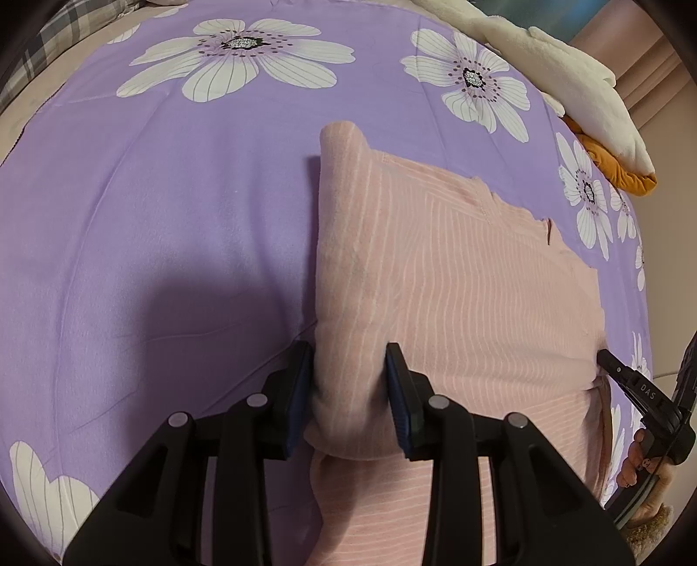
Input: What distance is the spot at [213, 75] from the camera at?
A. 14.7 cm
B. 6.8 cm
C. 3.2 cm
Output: A
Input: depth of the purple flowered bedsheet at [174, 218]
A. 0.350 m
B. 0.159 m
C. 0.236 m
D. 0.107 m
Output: D
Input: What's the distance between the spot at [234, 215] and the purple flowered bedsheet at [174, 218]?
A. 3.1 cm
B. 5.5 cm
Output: A
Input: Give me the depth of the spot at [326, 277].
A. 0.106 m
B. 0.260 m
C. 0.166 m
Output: A
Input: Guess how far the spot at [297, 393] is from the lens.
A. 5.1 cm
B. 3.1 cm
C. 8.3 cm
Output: C
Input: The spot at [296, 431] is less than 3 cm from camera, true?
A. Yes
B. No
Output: B
